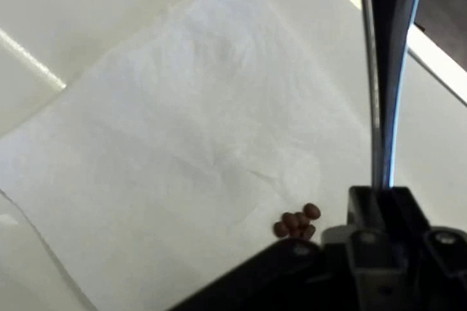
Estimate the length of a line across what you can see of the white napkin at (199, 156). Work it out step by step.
Physical size ≈ 18.5 cm
Opposite edges: (61, 263), (318, 66)
Apparent size = √((318 − 61)² + (263 − 66)²) = 324 px
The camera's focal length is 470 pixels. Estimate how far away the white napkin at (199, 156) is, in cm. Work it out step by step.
Depth = focal length × physical size / apparent size = 470 × 18.5 / 324 = 26.8 cm
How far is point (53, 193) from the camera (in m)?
0.26
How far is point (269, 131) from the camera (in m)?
0.28
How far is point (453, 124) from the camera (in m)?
0.29
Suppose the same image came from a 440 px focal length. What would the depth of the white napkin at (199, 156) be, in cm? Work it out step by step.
Depth = focal length × physical size / apparent size = 440 × 18.5 / 324 = 25.1 cm
